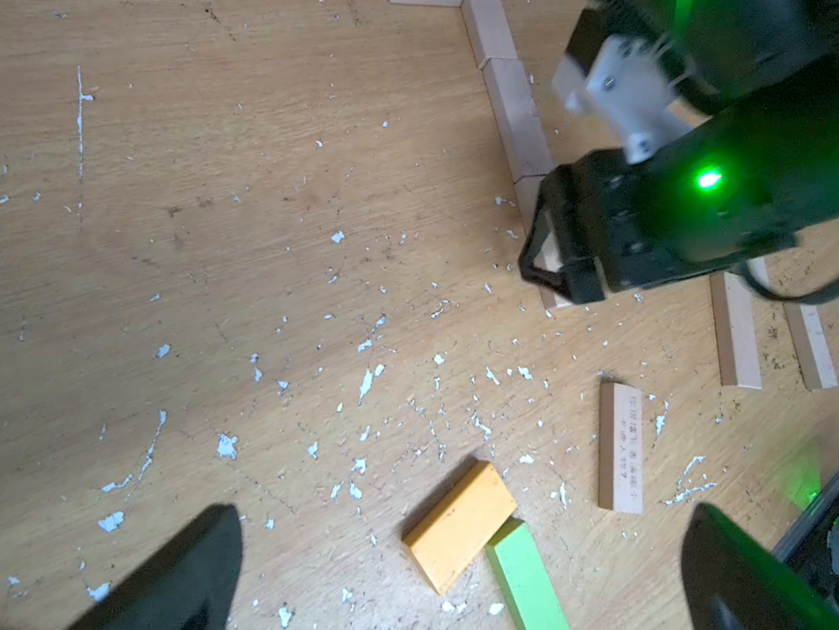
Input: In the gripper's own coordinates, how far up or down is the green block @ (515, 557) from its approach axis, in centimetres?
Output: Down: 16.0 cm.
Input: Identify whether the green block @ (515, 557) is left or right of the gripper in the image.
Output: Right.
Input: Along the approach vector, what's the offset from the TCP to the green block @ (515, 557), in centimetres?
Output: 9.7 cm.
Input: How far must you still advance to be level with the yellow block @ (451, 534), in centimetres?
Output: 9.4 cm.
